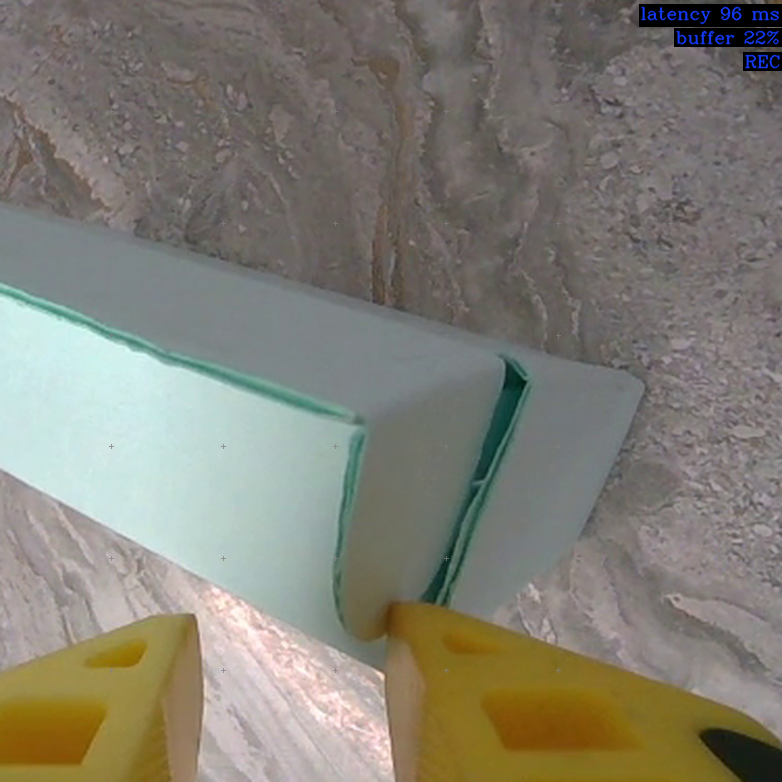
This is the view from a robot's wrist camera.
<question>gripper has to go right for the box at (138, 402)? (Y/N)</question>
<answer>N</answer>
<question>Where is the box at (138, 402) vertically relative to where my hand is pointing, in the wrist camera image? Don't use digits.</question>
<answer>Two centimetres up</answer>
